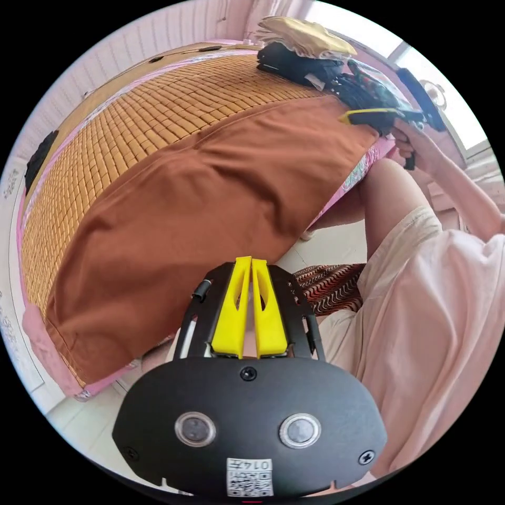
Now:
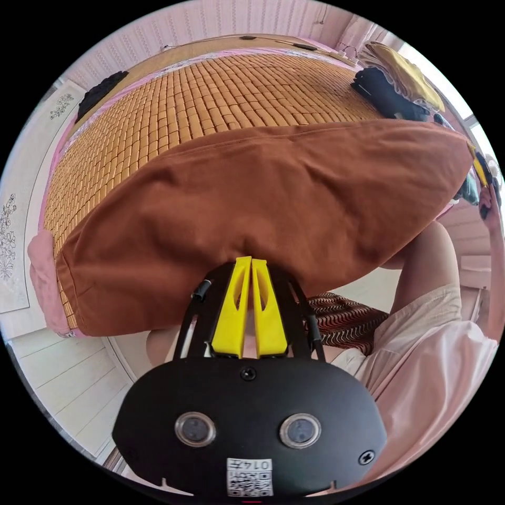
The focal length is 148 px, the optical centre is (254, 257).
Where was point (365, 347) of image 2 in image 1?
[355, 304]
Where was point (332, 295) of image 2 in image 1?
[313, 268]
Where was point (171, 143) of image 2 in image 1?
[104, 186]
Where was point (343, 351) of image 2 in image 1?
[328, 316]
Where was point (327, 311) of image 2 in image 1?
[309, 284]
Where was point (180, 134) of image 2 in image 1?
[110, 175]
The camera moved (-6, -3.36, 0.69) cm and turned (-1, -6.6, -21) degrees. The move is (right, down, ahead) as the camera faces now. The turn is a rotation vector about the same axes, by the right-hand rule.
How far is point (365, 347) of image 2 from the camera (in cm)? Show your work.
In image 1: (355, 304)
Lens distortion: too large to triangulate
Depth by eye ≈ 26.0 cm
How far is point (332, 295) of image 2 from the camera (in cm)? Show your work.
In image 1: (313, 268)
Lens distortion: too large to triangulate
Depth by eye ≈ 68.5 cm
